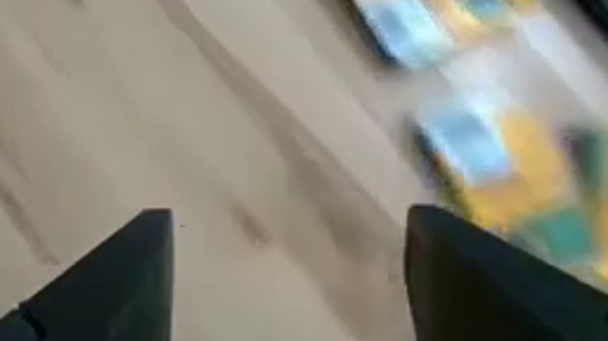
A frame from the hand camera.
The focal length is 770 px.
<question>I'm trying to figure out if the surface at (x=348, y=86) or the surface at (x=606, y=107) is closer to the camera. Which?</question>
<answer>surface at (x=348, y=86)</answer>
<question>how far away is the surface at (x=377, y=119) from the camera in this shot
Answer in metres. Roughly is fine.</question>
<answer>0.40</answer>
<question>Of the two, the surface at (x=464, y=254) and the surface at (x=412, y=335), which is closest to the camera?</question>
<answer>surface at (x=464, y=254)</answer>
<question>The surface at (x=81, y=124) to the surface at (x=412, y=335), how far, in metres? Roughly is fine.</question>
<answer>0.18</answer>
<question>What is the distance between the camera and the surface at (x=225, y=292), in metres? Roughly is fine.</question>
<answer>0.33</answer>
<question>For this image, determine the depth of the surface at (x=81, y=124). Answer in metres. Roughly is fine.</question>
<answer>0.33</answer>
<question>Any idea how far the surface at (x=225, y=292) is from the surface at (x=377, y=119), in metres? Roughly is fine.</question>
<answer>0.13</answer>
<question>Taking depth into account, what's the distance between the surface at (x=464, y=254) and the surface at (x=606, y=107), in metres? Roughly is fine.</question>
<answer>0.42</answer>
